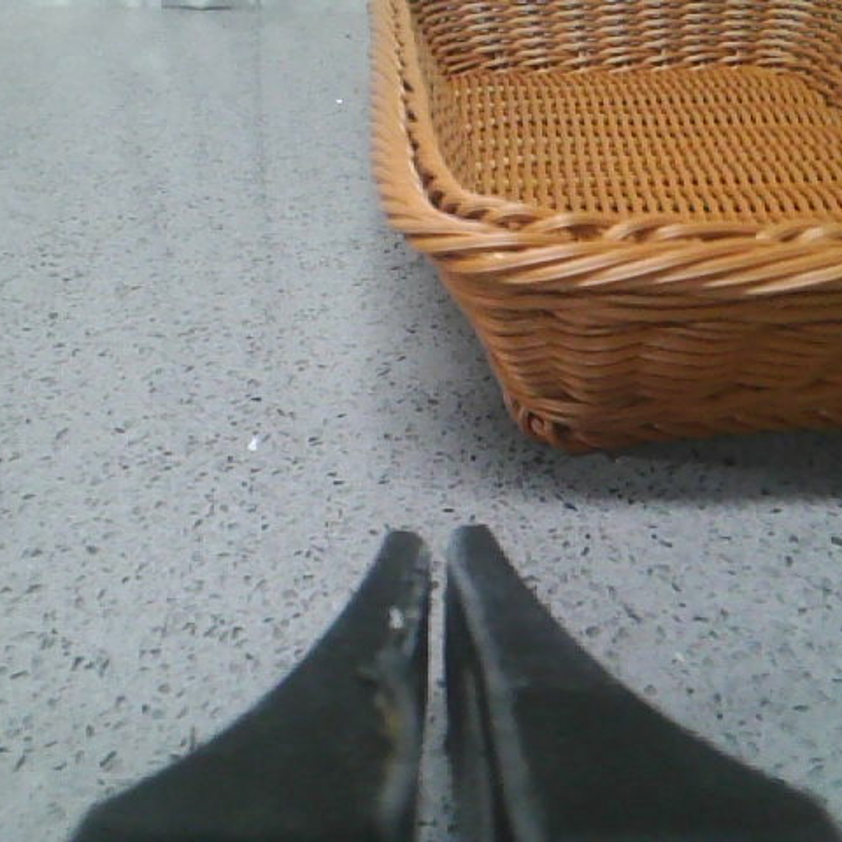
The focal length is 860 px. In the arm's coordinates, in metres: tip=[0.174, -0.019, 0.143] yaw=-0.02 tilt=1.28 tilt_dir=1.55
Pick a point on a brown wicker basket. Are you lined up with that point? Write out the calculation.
Brown wicker basket: pixel (697, 262)
Where the gripper would land if lowered straight down: (418, 786)
Error right in the picture ~ 0.044 m
Error up in the picture ~ 0.057 m
Picture right, in the arm's axes = (cos(yaw), sin(yaw)) = (cos(-0.02), sin(-0.02)) = (1.000, -0.020)
Picture up, in the arm's axes = (-sin(yaw), cos(yaw)) = (0.020, 1.000)
Move = error right * picture right + error up * picture up = 0.044 * (1.000, -0.020) + 0.057 * (0.020, 1.000) = (0.045, 0.056) m
New position = tip + move = (0.174, -0.019) + (0.045, 0.056) = (0.219, 0.037) m
Length of the move = sqrt(0.045**2 + 0.056**2) = 0.072 m
Lined up (within 0.02 m)? 0.072 >= 0.02, so no
